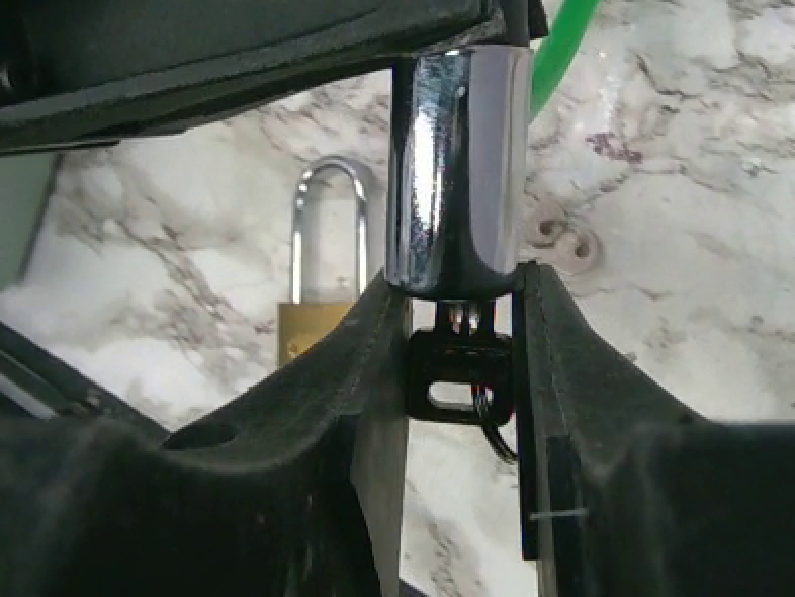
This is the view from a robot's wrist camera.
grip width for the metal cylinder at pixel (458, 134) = 0.8 inches.
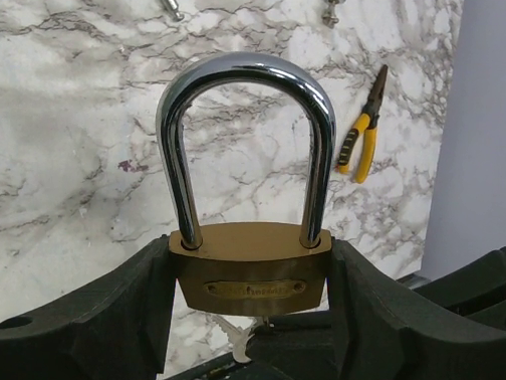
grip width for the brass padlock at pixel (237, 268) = 1.9 inches.
